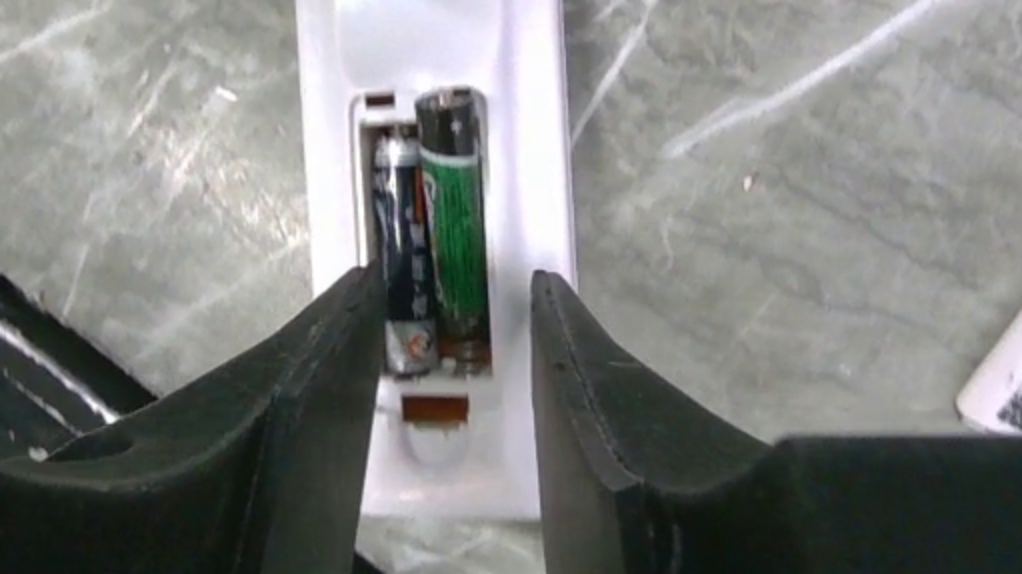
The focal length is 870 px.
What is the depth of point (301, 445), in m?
0.088
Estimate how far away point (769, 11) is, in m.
0.159
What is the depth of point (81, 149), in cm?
18.7
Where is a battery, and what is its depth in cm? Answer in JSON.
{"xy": [401, 205], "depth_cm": 15.2}
